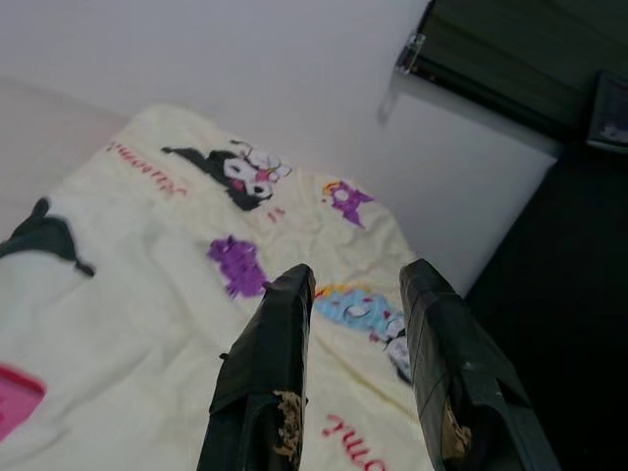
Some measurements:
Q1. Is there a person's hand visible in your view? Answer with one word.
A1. No

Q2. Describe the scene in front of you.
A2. Two dark gripper fingers point toward a cream-coloured fabric printed with cartoon characters, purple shapes and red lettering. A pale wall rises behind the fabric, and there are dark objects along the right side. Part of something bright pink shows at the left edge.

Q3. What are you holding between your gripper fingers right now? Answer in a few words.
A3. Nothing, the gripper is empty.

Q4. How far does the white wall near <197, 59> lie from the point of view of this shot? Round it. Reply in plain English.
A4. Seen from the camera, the white wall near <197, 59> lies at a depth of 33 in.

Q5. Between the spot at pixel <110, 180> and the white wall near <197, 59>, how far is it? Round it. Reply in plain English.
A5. The Euclidean distance from the white wall near <197, 59> to the spot at pixel <110, 180> measures 16 in.

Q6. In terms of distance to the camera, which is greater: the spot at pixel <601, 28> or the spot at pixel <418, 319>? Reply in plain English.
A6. Of the spot at pixel <601, 28> and the spot at pixel <418, 319>, the one sitting further away is the spot at pixel <601, 28>.

